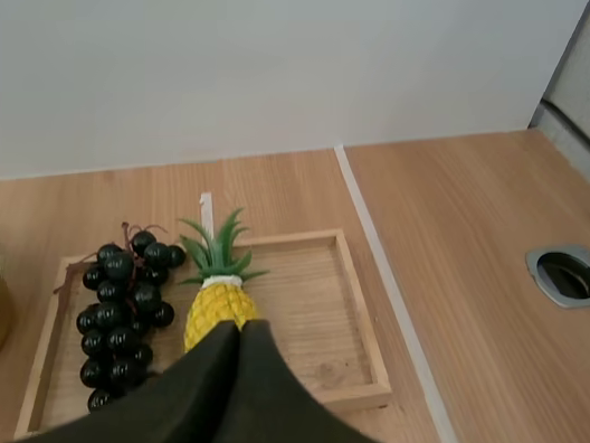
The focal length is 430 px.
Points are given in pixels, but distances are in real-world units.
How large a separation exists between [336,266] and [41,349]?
25.4cm

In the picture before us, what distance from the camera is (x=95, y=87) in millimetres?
433

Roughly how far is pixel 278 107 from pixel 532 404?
370 millimetres

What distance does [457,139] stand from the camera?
55.7cm

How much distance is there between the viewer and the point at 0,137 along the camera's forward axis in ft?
1.494

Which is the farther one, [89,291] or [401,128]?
[401,128]

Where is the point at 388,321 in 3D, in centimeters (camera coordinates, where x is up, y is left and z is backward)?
(-8.7, -8.1, -37.8)

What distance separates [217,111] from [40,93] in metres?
0.176

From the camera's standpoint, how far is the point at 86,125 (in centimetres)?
46.4

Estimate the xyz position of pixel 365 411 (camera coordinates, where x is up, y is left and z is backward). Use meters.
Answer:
(-0.143, -0.054, -0.327)

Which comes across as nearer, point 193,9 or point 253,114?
point 193,9

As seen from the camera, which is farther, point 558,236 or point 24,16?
point 558,236

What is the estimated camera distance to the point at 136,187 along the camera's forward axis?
49.1 cm

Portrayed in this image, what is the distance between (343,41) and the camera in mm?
442

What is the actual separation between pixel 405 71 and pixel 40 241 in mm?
426

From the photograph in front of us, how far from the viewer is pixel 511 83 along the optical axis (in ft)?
1.692

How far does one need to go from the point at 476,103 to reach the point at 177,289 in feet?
1.353

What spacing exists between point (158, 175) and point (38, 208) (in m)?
0.132

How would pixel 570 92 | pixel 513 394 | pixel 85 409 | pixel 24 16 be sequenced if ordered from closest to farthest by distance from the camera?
pixel 85 409 < pixel 513 394 < pixel 24 16 < pixel 570 92

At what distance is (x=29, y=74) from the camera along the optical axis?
1.350 feet

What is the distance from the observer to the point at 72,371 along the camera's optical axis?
0.334 meters

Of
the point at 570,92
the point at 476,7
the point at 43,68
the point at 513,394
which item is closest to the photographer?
the point at 513,394

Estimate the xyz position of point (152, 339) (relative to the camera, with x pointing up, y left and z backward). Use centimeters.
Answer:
(-9.7, 11.7, -35.4)
